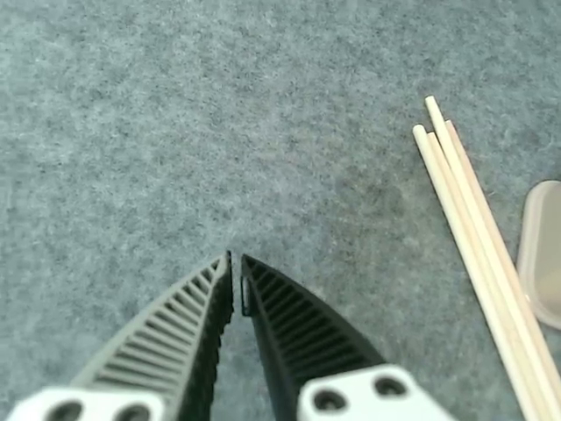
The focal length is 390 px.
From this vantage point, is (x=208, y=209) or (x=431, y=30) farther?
(x=431, y=30)

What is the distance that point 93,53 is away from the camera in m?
0.167

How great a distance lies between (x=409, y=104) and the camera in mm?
187

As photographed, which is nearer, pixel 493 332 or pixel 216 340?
pixel 216 340

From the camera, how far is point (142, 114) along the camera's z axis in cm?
16.3

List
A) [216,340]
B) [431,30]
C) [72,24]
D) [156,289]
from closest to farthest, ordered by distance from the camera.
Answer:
[216,340] < [156,289] < [72,24] < [431,30]

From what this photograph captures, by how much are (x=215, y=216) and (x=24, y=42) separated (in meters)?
0.107

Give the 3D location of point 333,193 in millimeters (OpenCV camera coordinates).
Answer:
(23, -8, 168)

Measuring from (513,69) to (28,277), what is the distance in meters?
0.238

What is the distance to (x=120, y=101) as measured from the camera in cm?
16.3

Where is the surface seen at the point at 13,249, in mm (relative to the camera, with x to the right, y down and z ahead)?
(-94, 13, 140)

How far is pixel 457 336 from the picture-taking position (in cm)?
15.9

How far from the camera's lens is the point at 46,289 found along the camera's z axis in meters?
0.138

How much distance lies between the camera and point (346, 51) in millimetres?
189

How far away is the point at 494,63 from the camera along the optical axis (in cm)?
20.3

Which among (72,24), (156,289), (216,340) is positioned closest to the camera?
(216,340)

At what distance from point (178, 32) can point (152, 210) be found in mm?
83

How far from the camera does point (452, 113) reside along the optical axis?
7.47 inches

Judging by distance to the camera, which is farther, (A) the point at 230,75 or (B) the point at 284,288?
(A) the point at 230,75

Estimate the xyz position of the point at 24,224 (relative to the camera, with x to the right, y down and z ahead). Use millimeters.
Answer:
(-92, 4, 143)

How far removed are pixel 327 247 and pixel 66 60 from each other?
0.433 ft

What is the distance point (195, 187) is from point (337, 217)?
0.059 meters
